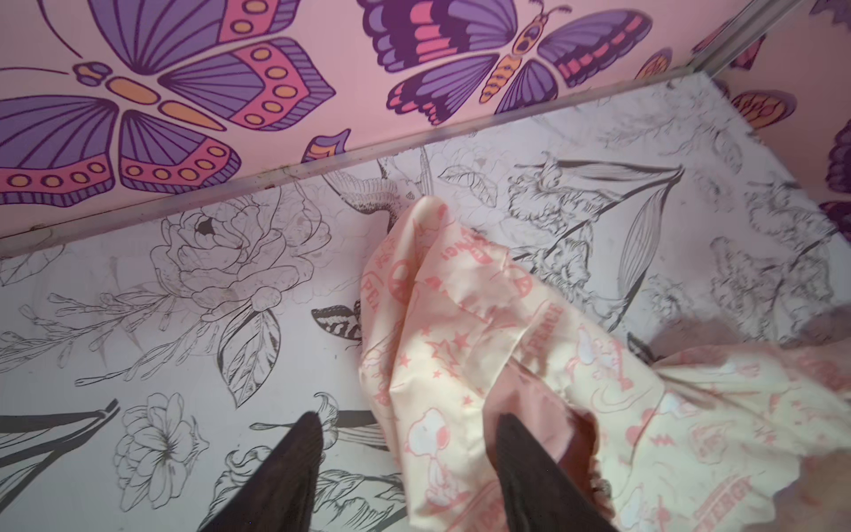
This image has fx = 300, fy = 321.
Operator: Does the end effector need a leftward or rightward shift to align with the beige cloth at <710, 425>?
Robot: right
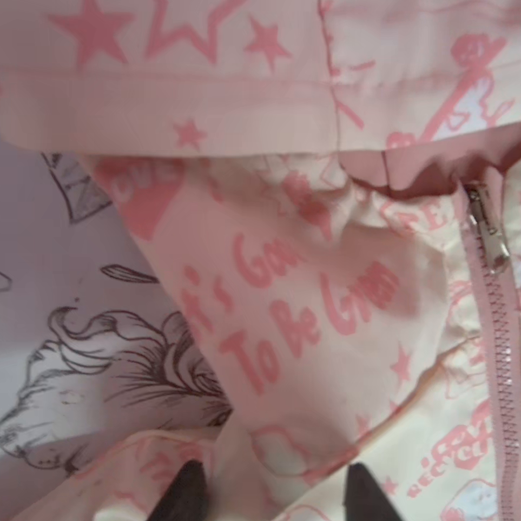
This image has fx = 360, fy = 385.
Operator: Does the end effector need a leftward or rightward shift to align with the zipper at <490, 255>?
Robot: right
